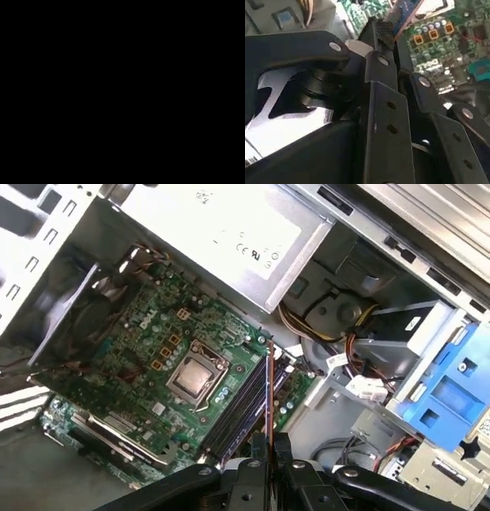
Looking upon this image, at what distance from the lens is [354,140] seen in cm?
8.3

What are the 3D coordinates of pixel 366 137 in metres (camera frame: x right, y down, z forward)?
(0.000, 0.010, 0.077)

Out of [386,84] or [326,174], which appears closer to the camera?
[326,174]

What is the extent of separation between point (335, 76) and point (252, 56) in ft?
0.10

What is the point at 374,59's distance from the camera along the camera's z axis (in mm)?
121

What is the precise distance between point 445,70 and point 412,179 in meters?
0.34

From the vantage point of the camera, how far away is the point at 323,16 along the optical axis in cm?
34.8

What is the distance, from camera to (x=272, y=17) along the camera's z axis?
0.37 meters

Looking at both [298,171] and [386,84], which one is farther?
[386,84]

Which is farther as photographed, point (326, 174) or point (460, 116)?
point (460, 116)

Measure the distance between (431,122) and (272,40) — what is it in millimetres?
53

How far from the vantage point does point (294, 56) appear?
0.312 ft

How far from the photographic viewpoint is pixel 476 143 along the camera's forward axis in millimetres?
104

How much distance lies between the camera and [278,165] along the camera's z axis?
6.7cm

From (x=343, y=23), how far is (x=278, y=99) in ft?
0.90

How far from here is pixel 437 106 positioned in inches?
4.44

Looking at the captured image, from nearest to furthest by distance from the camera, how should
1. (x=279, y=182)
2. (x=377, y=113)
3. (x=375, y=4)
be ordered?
(x=279, y=182), (x=377, y=113), (x=375, y=4)

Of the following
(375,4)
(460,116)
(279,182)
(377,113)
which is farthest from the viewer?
(375,4)

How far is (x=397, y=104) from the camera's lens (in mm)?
94

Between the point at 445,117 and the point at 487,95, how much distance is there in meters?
0.25

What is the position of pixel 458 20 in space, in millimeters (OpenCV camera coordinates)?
(105, -82, 359)

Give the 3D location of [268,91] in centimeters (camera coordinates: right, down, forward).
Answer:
(-2.9, 0.0, 9.4)

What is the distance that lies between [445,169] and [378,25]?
8.7cm
